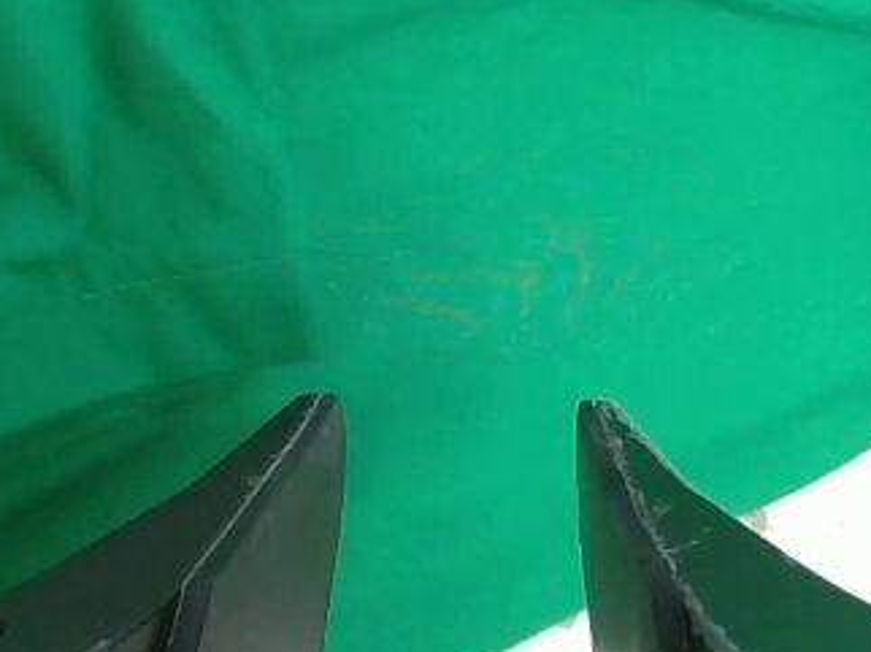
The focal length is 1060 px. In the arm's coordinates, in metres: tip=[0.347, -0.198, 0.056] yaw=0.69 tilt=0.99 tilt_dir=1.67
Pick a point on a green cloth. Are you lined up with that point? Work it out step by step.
Green cloth: at (477, 6)
Going straight down, the gripper lands at: (309, 375)
Gap right in the picture ≈ 0.037 m
Gap up in the picture ≈ 0.065 m
Picture right, in the arm's axes = (cos(yaw), sin(yaw)) = (cos(0.69), sin(0.69)) = (0.771, 0.637)
Picture up, in the arm's axes = (-sin(yaw), cos(yaw)) = (-0.637, 0.771)
Move = gap right · picture right + gap up · picture up = 0.037 · (0.771, 0.637) + 0.065 · (-0.637, 0.771) = (-0.013, 0.074) m
Goal = tip + move = (0.347, -0.198) + (-0.013, 0.074) = (0.334, -0.124) m
Distance to move = √((-0.013)² + 0.074²) = 0.075 m
Lined up (within 0.02 m)? 0.075 ≥ 0.02, so no
